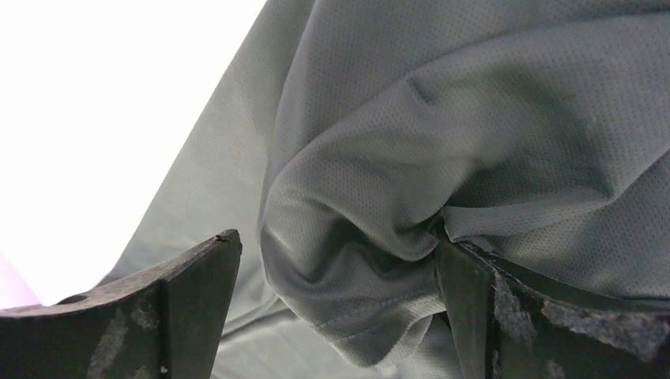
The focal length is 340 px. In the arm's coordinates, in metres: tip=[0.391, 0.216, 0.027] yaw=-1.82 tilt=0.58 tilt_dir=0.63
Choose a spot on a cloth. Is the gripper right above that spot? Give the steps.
Cloth: at (473, 112)
Spot straight below the gripper: (336, 235)
Offset right in the picture ≈ 0.045 m
Offset up in the picture ≈ 0.057 m
Picture right, in the arm's axes = (cos(yaw), sin(yaw)) = (cos(-1.82), sin(-1.82)) = (-0.247, -0.969)
Picture up, in the arm's axes = (-sin(yaw), cos(yaw)) = (0.969, -0.247)
Move = offset right × picture right + offset up × picture up = 0.045 × (-0.247, -0.969) + 0.057 × (0.969, -0.247) = (0.044, -0.058) m
New position = tip + move = (0.391, 0.216) + (0.044, -0.058) = (0.435, 0.158) m
Distance to move = √(0.044² + (-0.058)²) = 0.073 m
Lined up (within 0.02 m)? 0.073 ≥ 0.02, so no
